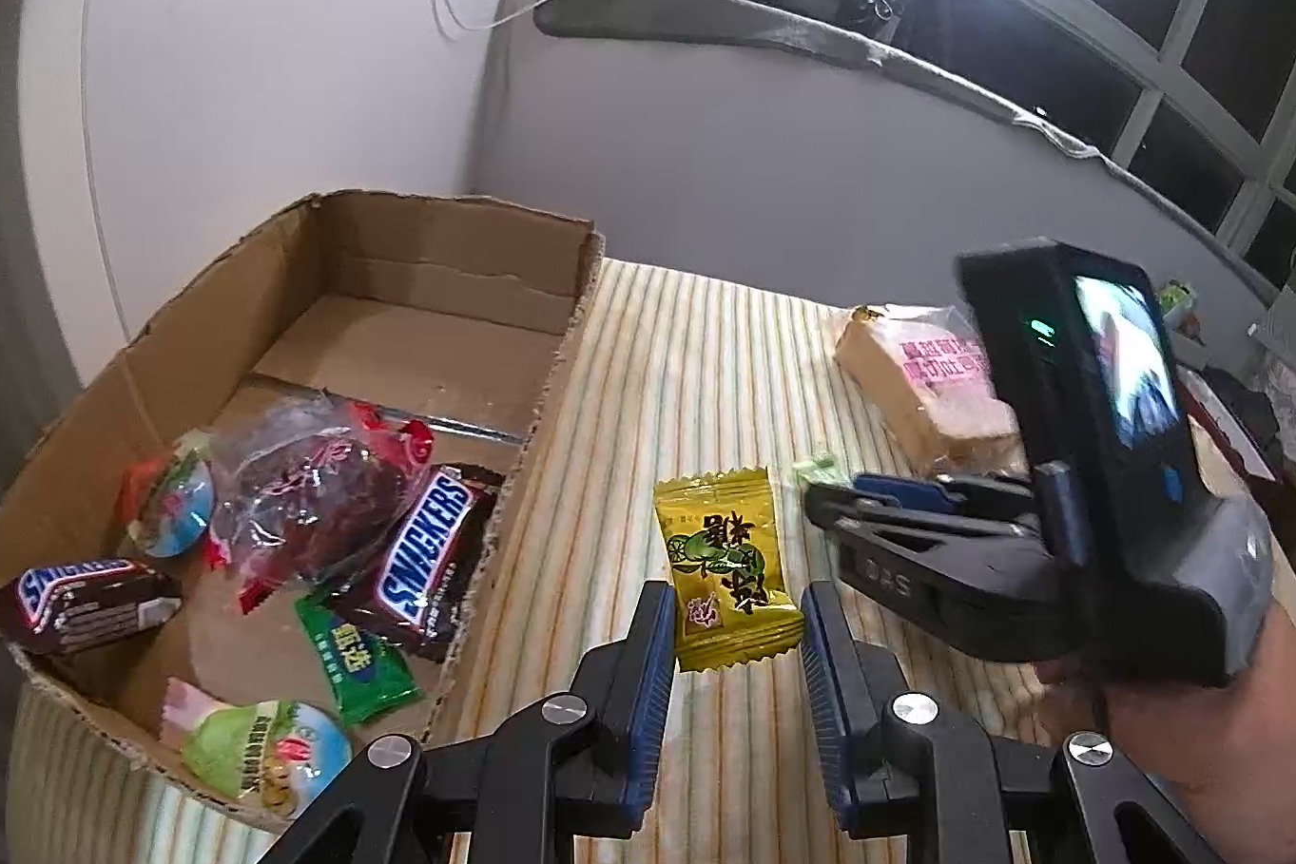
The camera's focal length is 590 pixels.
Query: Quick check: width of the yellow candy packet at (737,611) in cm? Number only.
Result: 2.4
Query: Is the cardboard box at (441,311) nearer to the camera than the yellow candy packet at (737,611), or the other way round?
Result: yellow candy packet
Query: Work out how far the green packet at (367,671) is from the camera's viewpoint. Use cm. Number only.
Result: 13.3
